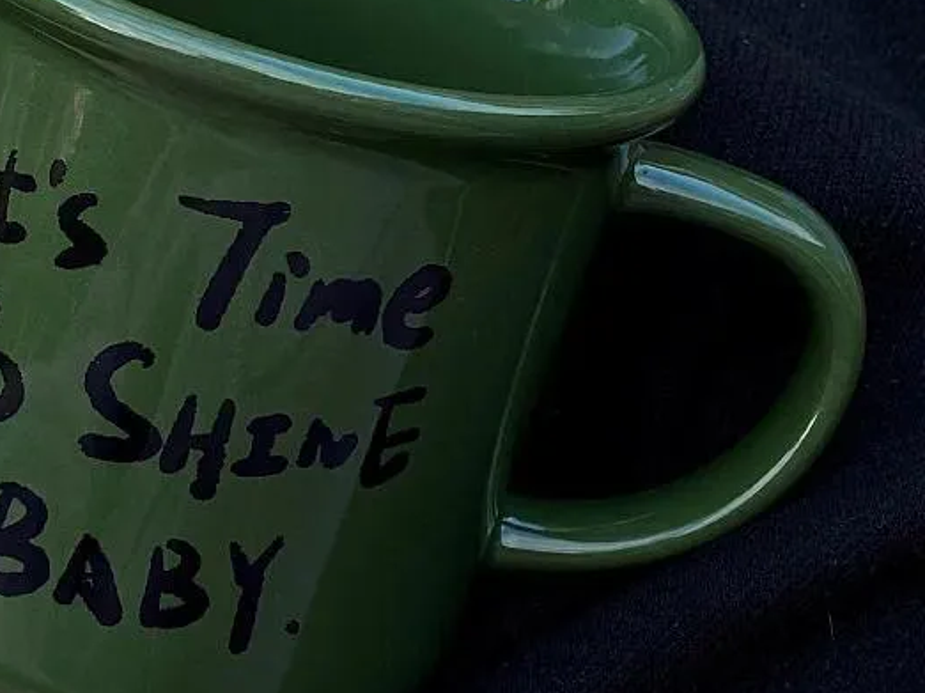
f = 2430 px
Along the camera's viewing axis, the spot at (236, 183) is 244 millimeters out.
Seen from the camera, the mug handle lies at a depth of 279 millimeters.
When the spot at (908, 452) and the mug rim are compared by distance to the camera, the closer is the mug rim.
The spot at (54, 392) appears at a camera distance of 254 millimeters.
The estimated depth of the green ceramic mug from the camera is 247 millimeters.
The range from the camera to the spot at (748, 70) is 293 millimeters.
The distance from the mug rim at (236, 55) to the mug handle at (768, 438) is 84 millimeters.
